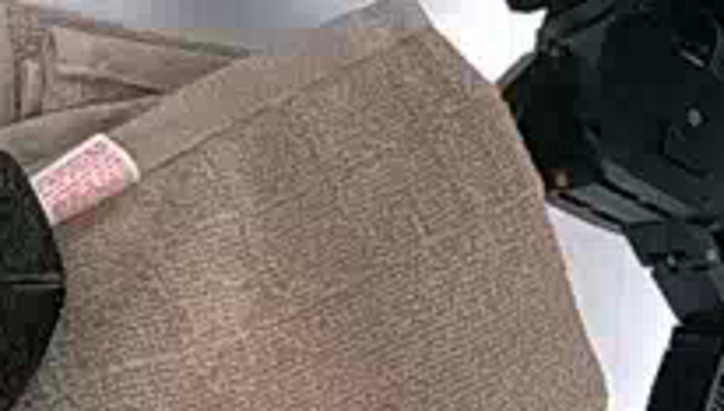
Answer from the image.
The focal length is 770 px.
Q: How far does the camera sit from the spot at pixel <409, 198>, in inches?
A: approximately 8.8 inches
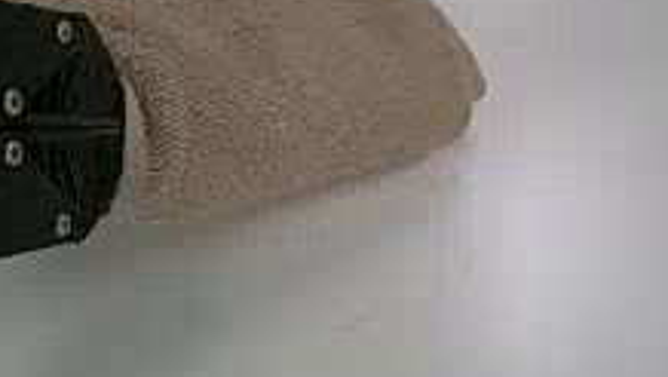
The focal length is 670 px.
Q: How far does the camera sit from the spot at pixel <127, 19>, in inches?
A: approximately 9.9 inches
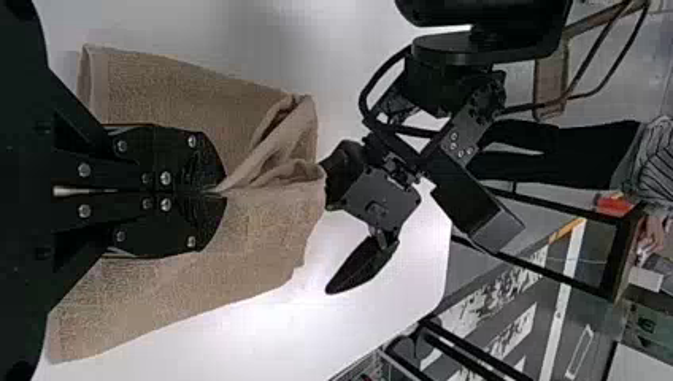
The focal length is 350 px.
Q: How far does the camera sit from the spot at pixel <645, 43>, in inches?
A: approximately 163.0 inches
